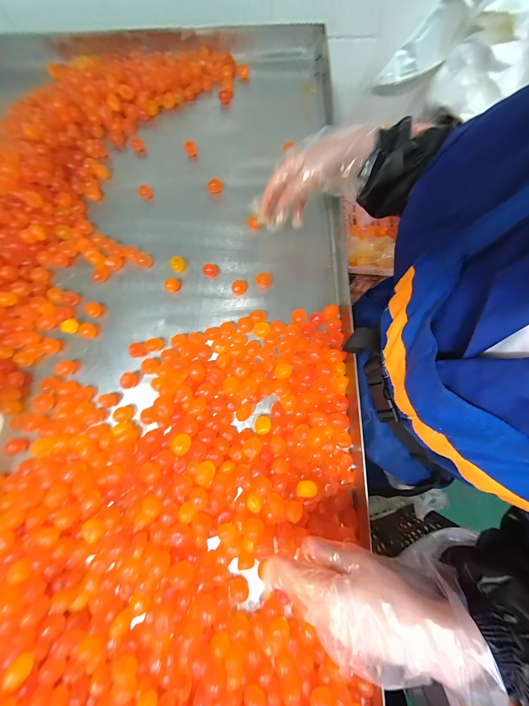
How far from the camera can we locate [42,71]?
559 mm

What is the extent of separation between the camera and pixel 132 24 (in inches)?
20.26

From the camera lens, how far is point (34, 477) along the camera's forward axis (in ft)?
1.133

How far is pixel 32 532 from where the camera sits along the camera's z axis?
1.021 ft

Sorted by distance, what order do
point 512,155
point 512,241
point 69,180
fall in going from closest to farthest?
point 512,241 → point 512,155 → point 69,180

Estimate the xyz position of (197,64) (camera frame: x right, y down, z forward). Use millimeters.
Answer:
(-146, -626, 516)

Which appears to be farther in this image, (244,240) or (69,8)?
(69,8)

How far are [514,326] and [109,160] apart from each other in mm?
700

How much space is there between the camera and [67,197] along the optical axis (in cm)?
45.1

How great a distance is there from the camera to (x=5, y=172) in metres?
0.402

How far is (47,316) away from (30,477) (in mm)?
250

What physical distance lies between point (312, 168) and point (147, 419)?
0.417 m

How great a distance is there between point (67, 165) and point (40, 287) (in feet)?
0.867

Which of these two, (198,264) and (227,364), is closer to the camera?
(227,364)

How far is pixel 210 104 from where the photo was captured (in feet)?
1.701

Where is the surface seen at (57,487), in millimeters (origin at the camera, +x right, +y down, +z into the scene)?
(-284, 184, 326)

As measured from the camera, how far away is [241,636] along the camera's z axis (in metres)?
0.295

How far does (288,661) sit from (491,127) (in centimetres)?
60.7

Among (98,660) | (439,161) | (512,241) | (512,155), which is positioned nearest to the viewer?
(512,241)

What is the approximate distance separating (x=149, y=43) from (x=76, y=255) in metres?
0.521

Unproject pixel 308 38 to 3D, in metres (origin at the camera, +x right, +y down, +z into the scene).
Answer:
(0.096, -0.682, 0.516)

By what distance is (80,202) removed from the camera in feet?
1.505
